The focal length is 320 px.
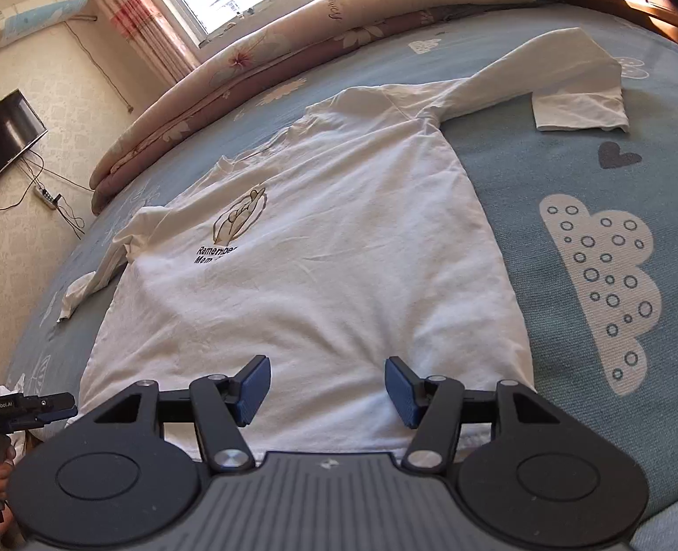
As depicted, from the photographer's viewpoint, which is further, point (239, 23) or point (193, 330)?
point (239, 23)

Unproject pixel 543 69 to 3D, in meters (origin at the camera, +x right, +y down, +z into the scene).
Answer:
(0.209, -0.212, 0.237)

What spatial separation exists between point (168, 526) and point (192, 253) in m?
0.364

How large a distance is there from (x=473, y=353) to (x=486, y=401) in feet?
0.202

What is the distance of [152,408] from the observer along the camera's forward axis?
6.5 centimetres

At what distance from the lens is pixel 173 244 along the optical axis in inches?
16.00

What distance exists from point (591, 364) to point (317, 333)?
155 mm

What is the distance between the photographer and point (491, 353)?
14.1 cm

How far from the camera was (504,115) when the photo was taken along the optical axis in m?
0.257

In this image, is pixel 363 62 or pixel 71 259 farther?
pixel 71 259

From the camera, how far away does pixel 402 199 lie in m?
0.240

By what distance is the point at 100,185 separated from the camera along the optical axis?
1.204 meters

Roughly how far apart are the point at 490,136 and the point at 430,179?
7.9 cm

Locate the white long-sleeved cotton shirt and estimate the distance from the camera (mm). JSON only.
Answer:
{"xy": [322, 266], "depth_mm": 233}

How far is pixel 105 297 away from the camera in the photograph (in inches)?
17.26

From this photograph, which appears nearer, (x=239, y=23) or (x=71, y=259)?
(x=71, y=259)

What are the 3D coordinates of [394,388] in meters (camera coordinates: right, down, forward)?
(0.021, 0.043, 0.119)

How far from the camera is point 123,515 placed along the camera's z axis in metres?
0.032
